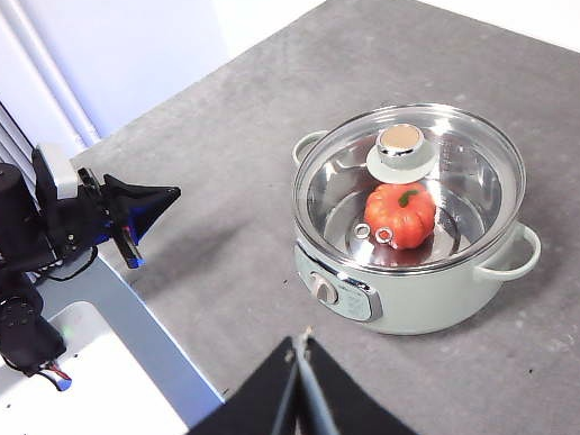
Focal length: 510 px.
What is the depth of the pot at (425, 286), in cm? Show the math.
Real size ~ 23.5 cm
Edge pixels: (294, 245), (524, 194)
Size in the image = sqrt((524 - 294)**2 + (245 - 194)**2) = 236 px
Depth = focal length * real size / size in the image = 510 * 23.5 / 236 = 50.8 cm
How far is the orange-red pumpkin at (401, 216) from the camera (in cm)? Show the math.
Real size ~ 7.8 cm
Edge pixels: (363, 216), (434, 216)
Size in the image = 434 - 363 = 71 px
Depth = focal length * real size / size in the image = 510 * 7.8 / 71 = 56.0 cm
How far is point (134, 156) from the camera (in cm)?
85.8
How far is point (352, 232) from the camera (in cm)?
63.2
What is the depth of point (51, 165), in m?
0.504
